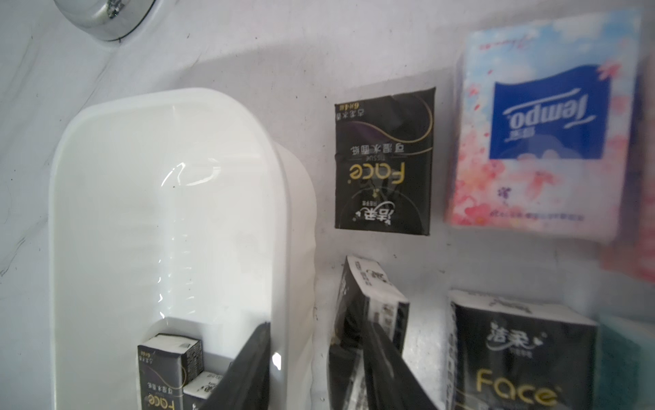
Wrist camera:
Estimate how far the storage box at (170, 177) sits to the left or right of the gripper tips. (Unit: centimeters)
My estimate is 11.7 cm to the left.
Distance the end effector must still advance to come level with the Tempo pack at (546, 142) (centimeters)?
Still 2.0 cm.
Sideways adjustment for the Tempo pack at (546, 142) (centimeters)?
About 7.9 cm to the right, I think.
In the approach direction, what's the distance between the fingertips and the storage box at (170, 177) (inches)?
Close to 4.1 in.
